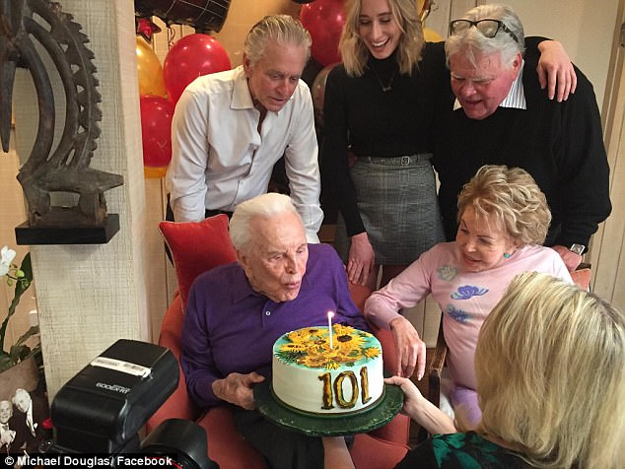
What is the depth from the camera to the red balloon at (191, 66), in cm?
238.3
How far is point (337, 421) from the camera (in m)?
1.241
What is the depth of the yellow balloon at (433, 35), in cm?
253.5
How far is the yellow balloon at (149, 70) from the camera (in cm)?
253.9
